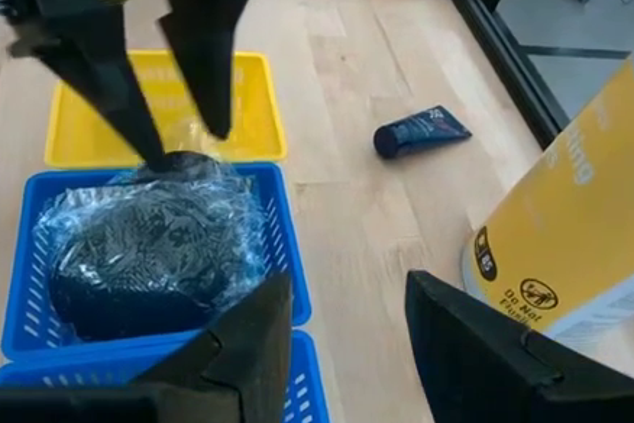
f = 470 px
Prompt: Report the 3D vector pointing from the gripper's fingertips to the dark blue shave-butter tube. Axes: x right, y down, z forward. Units: millimeters.
Response: 107, -93, 314

